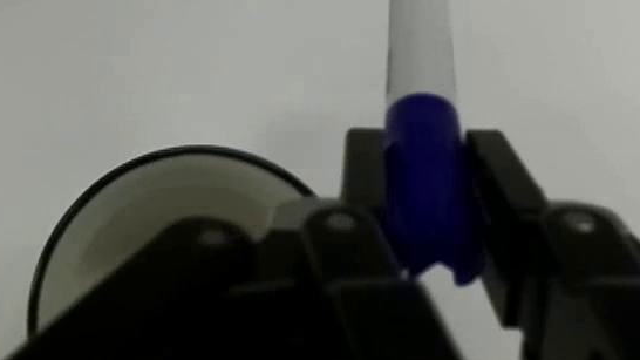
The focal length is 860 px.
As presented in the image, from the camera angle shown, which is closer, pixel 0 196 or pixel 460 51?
pixel 0 196

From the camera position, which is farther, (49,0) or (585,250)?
(49,0)

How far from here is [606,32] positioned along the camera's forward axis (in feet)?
1.27

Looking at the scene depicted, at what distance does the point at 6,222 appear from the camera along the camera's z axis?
323 millimetres

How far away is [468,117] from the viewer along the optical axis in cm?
36.7

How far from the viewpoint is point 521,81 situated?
374 mm

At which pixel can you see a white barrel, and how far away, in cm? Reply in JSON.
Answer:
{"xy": [422, 14], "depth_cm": 20.3}

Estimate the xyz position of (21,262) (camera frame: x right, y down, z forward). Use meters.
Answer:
(-0.112, 0.031, 0.322)

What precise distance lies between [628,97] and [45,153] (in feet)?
0.82

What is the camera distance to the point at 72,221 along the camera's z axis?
246 millimetres

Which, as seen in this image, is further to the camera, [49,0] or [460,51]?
[460,51]

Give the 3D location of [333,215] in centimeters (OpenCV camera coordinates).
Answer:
(0.2, 0.5, 13.1)

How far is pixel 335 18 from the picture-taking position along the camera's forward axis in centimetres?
36.2

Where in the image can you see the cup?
[115,224]

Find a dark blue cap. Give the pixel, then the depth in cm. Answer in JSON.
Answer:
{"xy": [424, 160], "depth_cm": 16.1}

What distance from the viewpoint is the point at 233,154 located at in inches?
10.15

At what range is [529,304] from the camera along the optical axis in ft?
0.46

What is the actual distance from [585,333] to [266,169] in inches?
6.26

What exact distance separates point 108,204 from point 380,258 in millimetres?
155
